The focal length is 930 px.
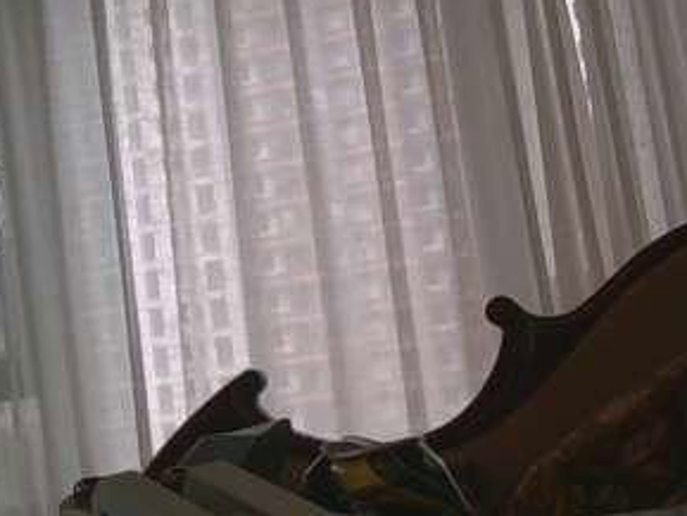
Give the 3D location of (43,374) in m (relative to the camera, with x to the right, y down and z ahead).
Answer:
(-0.831, 0.324, 2.753)

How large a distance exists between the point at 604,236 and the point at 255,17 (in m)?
1.148

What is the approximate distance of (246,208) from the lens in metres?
2.624

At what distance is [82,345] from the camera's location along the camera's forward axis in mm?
2726

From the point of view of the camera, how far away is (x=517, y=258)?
243.6cm

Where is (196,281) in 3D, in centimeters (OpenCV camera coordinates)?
(-39.9, 6.2, 264.8)

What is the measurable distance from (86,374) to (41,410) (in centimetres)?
16.8

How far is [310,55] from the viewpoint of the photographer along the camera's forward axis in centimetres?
260.1

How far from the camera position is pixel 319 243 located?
2.568m

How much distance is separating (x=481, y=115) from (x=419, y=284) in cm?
48.4

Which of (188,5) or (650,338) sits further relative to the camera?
(188,5)

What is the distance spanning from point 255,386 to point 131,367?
789 millimetres

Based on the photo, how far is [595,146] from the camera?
7.898 ft

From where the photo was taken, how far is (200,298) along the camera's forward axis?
2642 mm

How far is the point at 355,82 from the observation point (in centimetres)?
256.7

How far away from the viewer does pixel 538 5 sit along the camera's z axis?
8.062 feet

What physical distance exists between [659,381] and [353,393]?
43.76 inches

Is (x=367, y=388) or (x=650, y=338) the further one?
(x=367, y=388)

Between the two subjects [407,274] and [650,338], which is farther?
[407,274]

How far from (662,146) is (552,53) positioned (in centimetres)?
38.5

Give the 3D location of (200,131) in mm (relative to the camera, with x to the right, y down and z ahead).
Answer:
(-392, -356, 2666)
